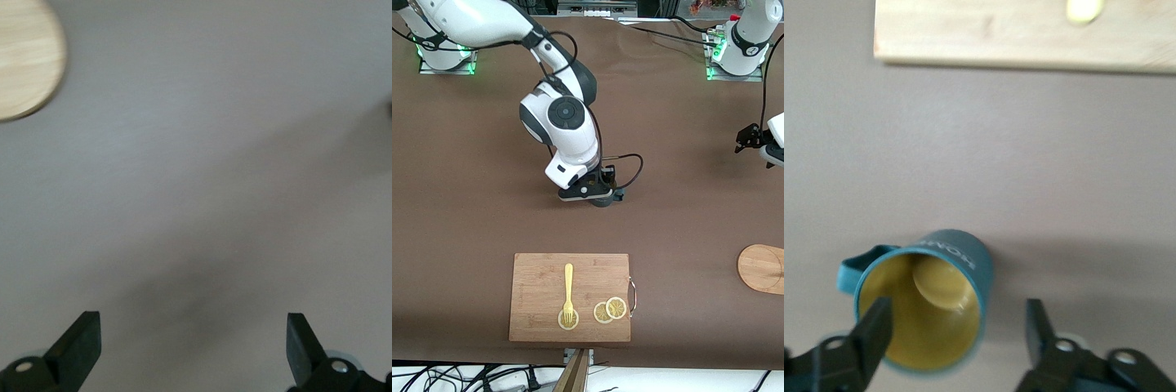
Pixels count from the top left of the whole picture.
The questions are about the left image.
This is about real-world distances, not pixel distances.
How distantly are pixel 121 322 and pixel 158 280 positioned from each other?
6.0 cm

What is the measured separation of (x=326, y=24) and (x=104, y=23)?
254 mm

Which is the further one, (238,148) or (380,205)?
(380,205)

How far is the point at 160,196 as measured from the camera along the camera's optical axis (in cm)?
35.1

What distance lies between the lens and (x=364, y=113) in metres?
0.381

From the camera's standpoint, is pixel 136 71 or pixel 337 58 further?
pixel 337 58

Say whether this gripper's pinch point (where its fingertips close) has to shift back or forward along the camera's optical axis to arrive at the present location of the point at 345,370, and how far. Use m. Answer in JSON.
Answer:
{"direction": "back", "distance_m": 0.066}

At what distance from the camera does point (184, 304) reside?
36.0cm

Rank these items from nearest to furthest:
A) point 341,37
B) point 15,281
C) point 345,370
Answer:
point 345,370
point 15,281
point 341,37

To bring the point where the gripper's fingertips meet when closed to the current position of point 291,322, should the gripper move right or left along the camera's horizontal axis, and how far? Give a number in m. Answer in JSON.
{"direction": "right", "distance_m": 0.043}

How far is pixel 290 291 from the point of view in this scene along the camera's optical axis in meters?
0.377

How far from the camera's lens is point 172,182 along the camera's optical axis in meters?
0.352

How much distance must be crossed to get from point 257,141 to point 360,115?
13.9cm

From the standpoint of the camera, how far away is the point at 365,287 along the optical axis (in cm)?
39.1

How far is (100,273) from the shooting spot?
1.134 feet

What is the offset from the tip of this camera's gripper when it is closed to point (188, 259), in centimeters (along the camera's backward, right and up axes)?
(-19.5, -0.8, -0.8)

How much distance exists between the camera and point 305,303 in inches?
14.99

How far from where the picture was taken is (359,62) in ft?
1.237

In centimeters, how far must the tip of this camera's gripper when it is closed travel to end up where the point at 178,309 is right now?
20.6

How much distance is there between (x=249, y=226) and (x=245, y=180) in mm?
53

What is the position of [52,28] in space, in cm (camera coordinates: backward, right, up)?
(-32.1, -14.1, 16.6)

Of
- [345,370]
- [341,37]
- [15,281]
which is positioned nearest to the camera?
[345,370]

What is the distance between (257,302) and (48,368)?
299mm

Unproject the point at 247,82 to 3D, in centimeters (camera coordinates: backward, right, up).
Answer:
(-35.9, 5.9, 13.0)

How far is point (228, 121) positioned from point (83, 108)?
155mm

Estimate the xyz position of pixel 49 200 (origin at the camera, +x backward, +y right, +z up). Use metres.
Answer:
(-0.336, -0.151, -0.005)

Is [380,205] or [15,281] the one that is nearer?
[15,281]
